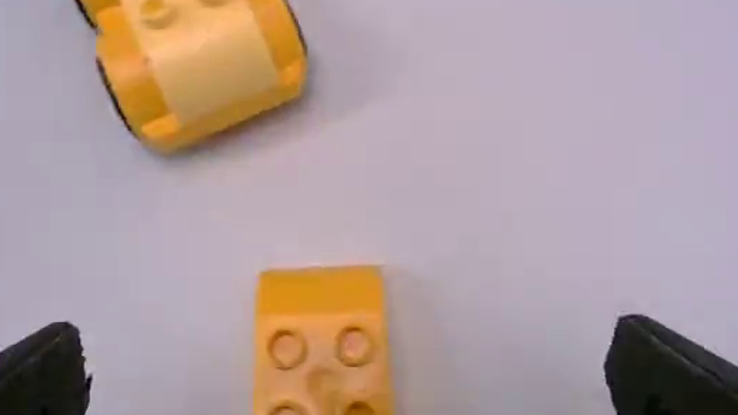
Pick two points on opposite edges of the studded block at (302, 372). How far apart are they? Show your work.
Real size ~ 3.1 cm
Opposite edges: (254, 372), (390, 372)
Apparent size = 390 - 254 = 136 px
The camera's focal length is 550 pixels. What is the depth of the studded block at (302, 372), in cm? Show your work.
Depth = focal length * real size / apparent size = 550 * 3.1 / 136 = 12.5 cm
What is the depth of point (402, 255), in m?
0.161
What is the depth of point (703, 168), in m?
0.174
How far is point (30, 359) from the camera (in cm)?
7.9
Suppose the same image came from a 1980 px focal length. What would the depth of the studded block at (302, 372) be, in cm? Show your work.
Depth = focal length * real size / apparent size = 1980 * 3.1 / 136 = 45.1 cm
